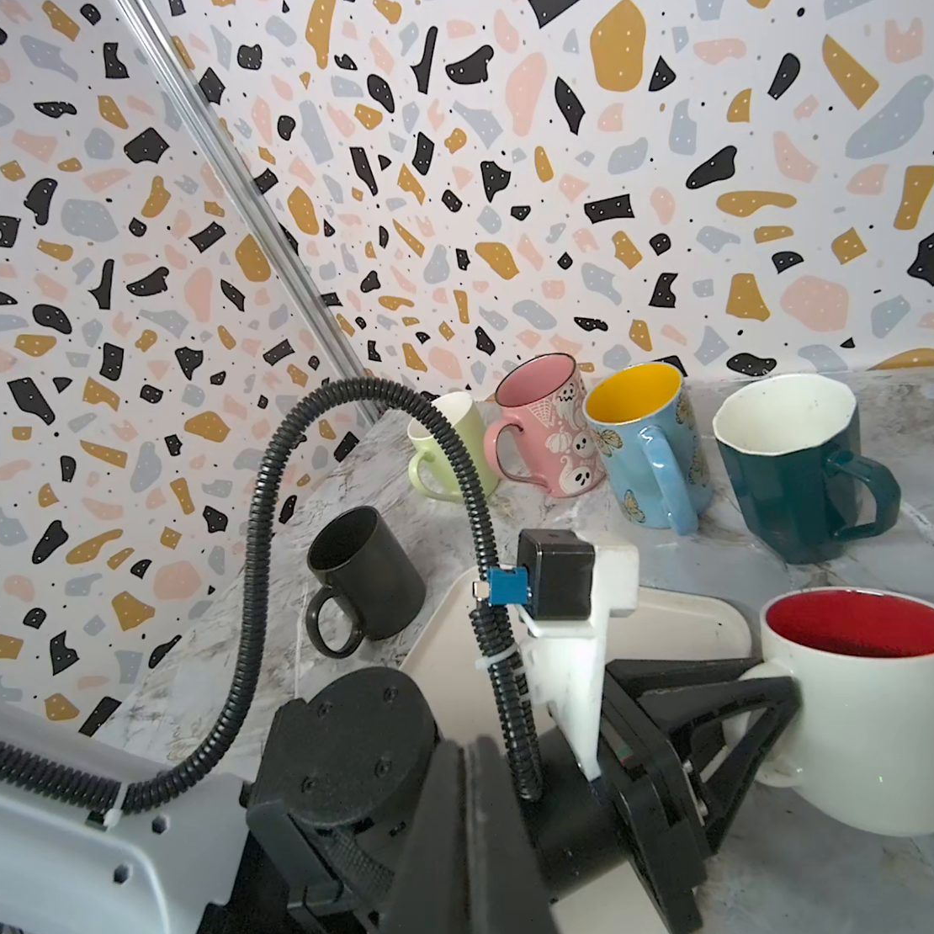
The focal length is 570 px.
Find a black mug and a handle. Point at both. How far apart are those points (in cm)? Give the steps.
Black mug: pixel (358, 560), depth ~ 51.2 cm
Handle: pixel (655, 448), depth ~ 42.1 cm
Difference in the image plane ~ 25.7 cm
Depth difference = 51.2 - 42.1 = 9.1 cm
Straight-line distance = sqrt(difference in the image plane**2 + depth difference**2) = sqrt(25.7**2 + 9.1**2) = 27.3 cm
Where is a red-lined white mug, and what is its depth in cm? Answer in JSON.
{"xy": [874, 750], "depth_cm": 24.7}
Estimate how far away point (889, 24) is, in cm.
41.8
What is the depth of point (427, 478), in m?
0.756
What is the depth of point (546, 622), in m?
0.235
